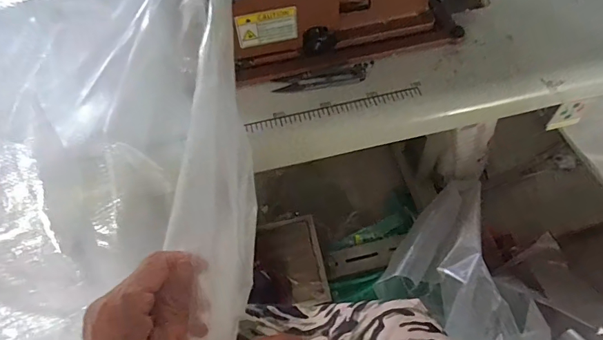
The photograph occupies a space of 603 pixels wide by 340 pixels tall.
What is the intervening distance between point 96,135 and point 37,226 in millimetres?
95

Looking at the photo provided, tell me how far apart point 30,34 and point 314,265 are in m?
0.789

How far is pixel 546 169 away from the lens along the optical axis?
48.61 inches

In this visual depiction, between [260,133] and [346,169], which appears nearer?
[260,133]

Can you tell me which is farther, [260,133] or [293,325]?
[293,325]

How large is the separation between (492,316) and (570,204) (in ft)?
1.899

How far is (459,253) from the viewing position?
86.9cm

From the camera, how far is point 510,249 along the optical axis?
1057 millimetres

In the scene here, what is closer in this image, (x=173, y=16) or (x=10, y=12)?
(x=10, y=12)

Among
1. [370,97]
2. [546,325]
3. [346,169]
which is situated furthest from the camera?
[346,169]

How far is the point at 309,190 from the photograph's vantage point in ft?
3.991

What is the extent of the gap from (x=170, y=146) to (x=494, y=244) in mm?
925

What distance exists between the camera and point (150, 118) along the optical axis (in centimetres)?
41.3

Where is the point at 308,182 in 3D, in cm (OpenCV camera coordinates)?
(1.9, 3.7, 121.8)

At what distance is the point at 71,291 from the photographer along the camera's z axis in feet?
1.312

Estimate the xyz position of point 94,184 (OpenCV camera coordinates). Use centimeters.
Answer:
(-19.3, 1.4, 39.7)

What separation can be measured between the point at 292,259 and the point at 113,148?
0.676 metres

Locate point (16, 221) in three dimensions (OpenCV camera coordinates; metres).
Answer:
(-0.252, 0.046, 0.378)

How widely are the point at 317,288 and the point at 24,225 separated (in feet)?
2.389

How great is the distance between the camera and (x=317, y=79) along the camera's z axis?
47.4 centimetres

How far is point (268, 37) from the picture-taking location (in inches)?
17.72

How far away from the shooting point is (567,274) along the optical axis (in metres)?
1.094

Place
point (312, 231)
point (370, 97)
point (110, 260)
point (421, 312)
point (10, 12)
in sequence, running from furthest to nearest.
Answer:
point (312, 231) > point (421, 312) > point (370, 97) > point (110, 260) > point (10, 12)
